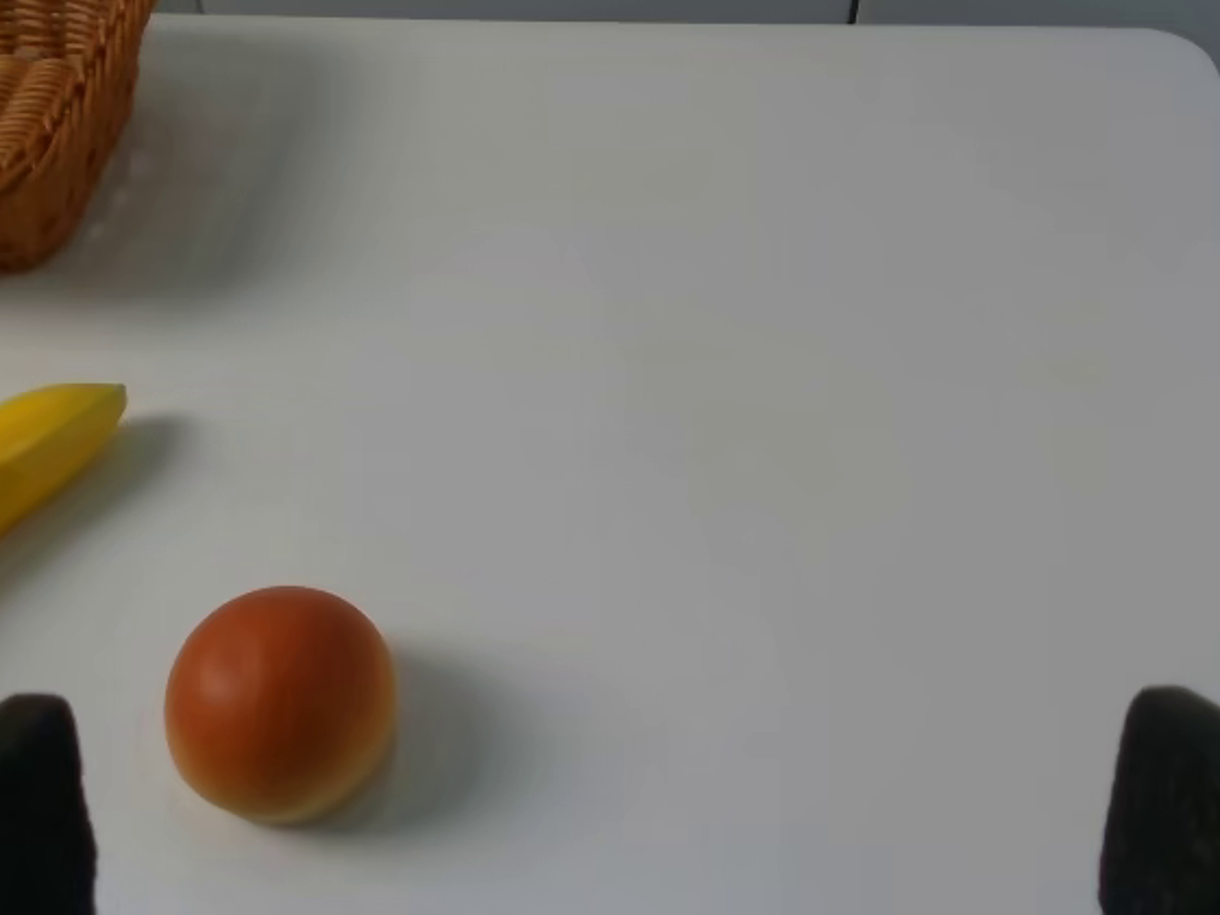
> In the real world, how wide is the round orange-red fruit near x=282, y=702?
6.1 cm
